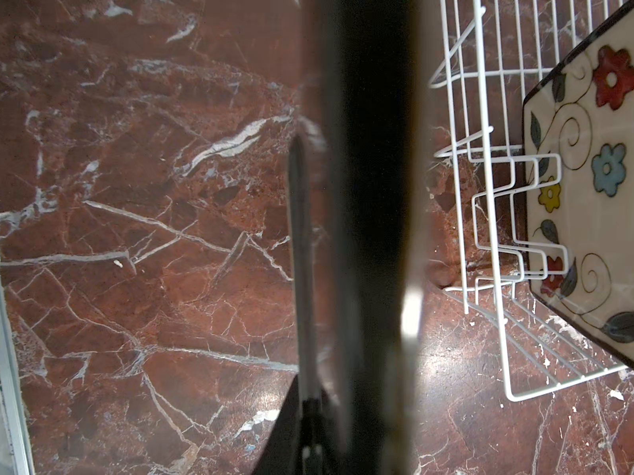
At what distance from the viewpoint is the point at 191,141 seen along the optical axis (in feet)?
0.91

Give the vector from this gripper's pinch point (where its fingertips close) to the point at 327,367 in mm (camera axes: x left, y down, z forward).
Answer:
(-8, 86, 206)

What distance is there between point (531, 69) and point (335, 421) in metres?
0.44

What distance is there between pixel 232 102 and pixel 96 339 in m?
0.26

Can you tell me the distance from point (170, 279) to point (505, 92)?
43.8cm

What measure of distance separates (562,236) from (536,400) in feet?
0.78

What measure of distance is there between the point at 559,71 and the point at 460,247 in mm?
180

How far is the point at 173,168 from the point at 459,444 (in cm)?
45.5

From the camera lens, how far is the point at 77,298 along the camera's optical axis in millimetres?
275

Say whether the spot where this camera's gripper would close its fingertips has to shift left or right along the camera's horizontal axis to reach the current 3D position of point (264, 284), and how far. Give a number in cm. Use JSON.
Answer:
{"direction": "left", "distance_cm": 6.0}

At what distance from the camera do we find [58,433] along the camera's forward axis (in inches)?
10.95

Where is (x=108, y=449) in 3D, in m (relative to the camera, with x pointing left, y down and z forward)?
(0.210, 0.201, 0.284)

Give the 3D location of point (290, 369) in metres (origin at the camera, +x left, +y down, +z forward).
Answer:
(0.028, 0.138, 0.301)

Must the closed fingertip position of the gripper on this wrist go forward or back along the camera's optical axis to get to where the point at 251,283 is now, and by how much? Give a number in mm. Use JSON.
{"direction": "forward", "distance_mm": 197}

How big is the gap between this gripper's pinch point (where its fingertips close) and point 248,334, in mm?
219

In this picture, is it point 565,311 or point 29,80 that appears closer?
point 565,311

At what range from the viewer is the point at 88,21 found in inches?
10.49

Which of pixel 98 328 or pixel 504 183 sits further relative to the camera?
pixel 504 183

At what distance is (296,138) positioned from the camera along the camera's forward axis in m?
0.28

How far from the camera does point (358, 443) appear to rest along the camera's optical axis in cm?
32.5

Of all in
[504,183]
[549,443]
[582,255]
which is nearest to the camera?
[582,255]

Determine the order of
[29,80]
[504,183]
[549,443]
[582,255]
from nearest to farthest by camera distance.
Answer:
[582,255] → [29,80] → [504,183] → [549,443]

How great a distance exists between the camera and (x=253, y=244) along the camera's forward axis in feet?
0.95

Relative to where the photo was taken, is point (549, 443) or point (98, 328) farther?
point (549, 443)

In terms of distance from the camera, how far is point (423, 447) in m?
0.33

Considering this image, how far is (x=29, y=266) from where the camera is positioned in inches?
10.60

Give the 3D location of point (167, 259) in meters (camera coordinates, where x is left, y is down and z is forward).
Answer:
(0.150, 0.020, 0.281)
